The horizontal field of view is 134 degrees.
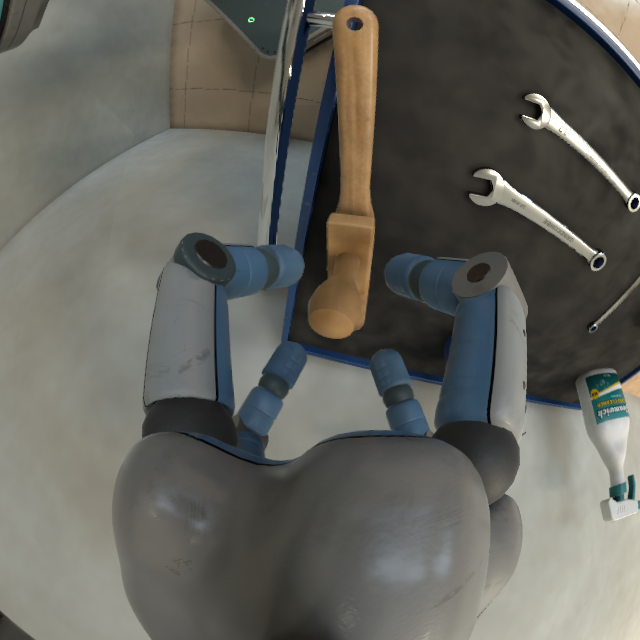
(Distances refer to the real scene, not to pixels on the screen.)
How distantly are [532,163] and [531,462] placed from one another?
17.82 inches

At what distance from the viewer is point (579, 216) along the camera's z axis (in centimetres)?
15.3

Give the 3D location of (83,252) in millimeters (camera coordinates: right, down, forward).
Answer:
(-499, -142, 414)

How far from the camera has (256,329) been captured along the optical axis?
1.285 feet

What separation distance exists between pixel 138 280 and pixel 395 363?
44.6cm

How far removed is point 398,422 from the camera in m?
0.138

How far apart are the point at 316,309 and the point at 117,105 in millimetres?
1156

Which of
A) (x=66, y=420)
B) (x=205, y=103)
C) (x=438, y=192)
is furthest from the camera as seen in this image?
(x=205, y=103)

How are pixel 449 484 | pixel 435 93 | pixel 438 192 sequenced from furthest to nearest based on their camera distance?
1. pixel 438 192
2. pixel 435 93
3. pixel 449 484

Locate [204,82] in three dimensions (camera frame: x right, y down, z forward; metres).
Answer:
(-0.489, -1.006, 0.777)

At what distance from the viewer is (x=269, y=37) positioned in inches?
19.27

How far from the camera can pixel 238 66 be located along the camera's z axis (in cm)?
72.5

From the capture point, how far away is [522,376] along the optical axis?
0.051m

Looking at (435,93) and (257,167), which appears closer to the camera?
(435,93)

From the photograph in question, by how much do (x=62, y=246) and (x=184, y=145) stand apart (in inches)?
25.04

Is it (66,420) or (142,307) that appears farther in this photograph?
(142,307)

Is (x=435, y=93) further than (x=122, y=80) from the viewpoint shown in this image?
No

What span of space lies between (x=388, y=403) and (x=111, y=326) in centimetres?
41.2

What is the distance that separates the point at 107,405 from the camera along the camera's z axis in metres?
0.273

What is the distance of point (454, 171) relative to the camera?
16.7 centimetres

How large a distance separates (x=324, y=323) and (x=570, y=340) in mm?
368

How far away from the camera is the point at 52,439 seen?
217 mm

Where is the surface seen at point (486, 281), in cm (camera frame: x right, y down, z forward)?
(4.9, -1.1, 6.9)
